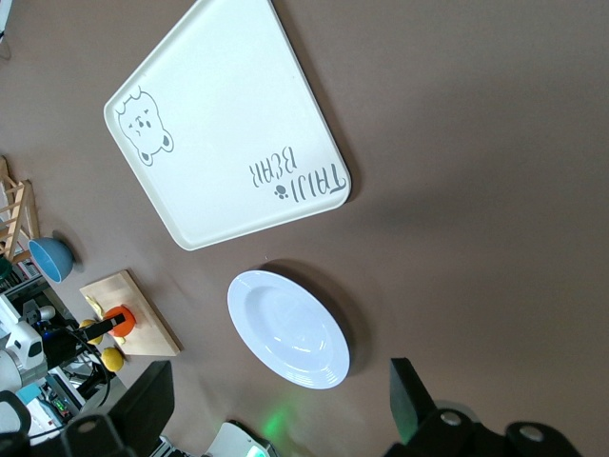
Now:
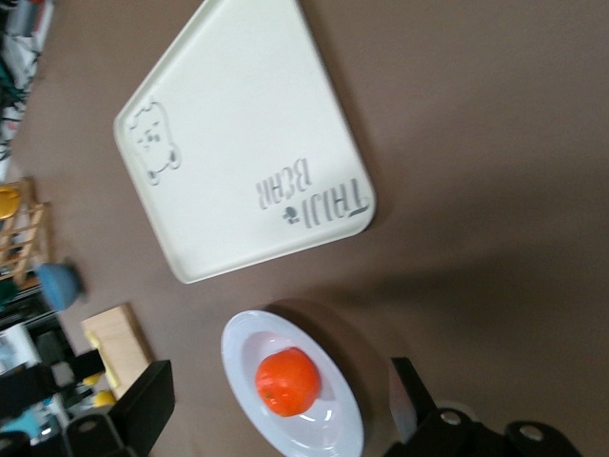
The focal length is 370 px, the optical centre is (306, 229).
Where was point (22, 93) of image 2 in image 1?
out of view
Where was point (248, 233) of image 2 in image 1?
[244, 207]
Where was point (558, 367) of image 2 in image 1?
[485, 295]
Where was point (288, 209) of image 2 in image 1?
[278, 187]
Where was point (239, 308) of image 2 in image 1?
[239, 268]
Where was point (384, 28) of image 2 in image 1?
[353, 45]
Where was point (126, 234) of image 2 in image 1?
[120, 209]
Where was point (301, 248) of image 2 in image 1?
[291, 219]
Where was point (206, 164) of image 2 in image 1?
[199, 148]
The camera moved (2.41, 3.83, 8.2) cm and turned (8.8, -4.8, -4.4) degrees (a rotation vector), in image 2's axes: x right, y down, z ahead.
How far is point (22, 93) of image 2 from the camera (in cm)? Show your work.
Match in image 1: out of view, so can't triangulate
Estimated depth ≈ 78.1 cm
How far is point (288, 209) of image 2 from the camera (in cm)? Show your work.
Match in image 1: (278, 187)
Lens distortion: small
Without the rotation = (278, 187) rotated by (-8.8, 4.8, 4.4) degrees = (310, 243)
Shift in y = 243 - 209 = 34 px
Pixels from centre = 243 - 229 = 14 px
Depth = (focal length × move down - pixels from centre × move ahead) / shift = (370 × 3.83 - 14 × 8.2) / 34 = (1417.1 - 114.8) / 34 = 1302.3 / 34 = 38.3 cm
